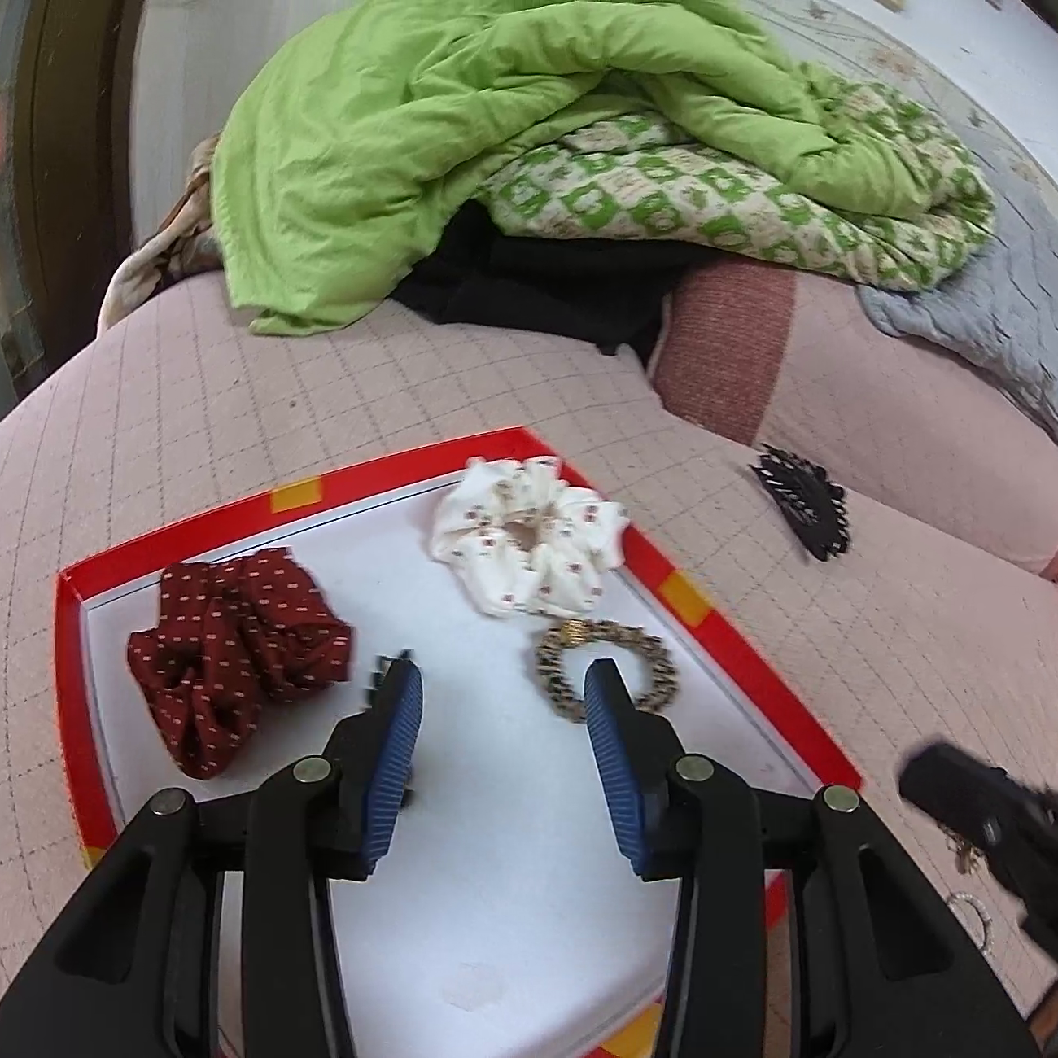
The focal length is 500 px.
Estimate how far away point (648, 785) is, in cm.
7.4
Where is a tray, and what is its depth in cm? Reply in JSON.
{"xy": [506, 931], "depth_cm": 13.3}
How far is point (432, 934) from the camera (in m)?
0.128
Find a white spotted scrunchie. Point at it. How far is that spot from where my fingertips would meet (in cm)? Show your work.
Where the fingertips would meet: at (503, 675), depth: about 13.1 cm
White spotted scrunchie: at (529, 541), depth: about 22.3 cm
Forward = object depth - fingertip depth = 22.3 - 13.1 = 9.2 cm
Right of the fingertips: about 1.1 cm
Down from the fingertips: about -3.6 cm
Total distance = sqrt(forward^2 + right^2 + down^2) = sqrt(9.2^2 + 1.1^2 + (-3.6)^2) = 9.9 cm
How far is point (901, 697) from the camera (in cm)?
24.4
